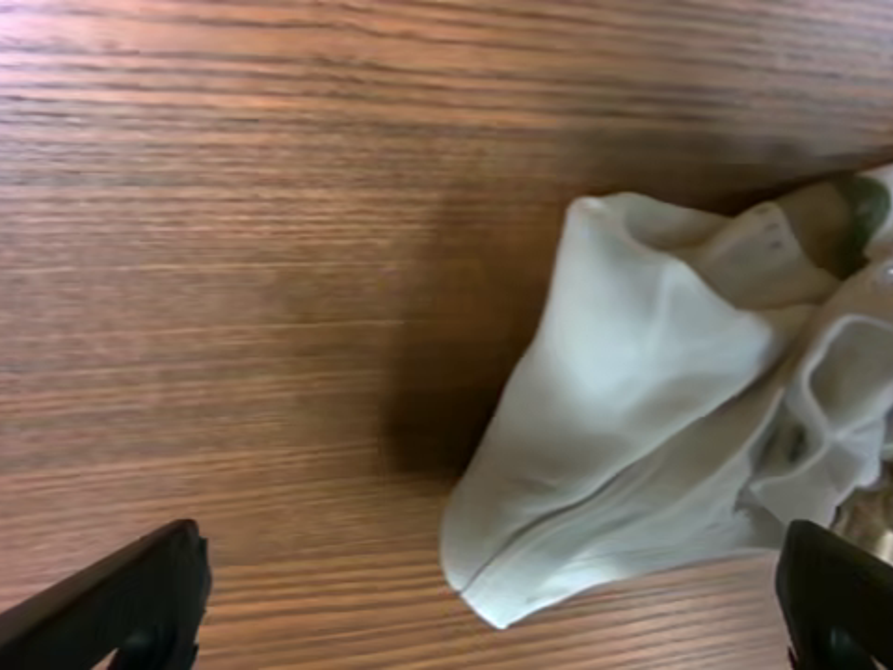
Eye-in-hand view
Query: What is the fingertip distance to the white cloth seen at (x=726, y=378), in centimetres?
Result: Estimated at 6.8 centimetres.
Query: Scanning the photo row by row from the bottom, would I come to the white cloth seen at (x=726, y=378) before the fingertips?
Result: No.
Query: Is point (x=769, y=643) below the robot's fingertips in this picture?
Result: Yes.
